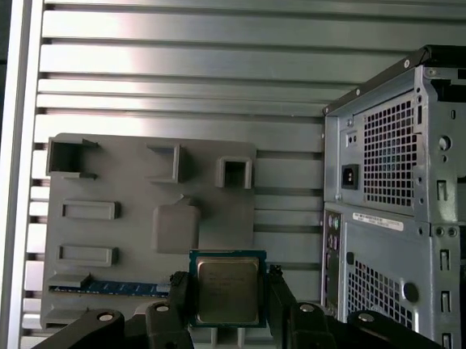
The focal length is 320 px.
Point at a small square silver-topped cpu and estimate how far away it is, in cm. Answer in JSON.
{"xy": [226, 279], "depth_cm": 15.2}
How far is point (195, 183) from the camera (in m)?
0.342
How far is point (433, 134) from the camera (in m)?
0.178
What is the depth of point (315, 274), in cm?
34.3
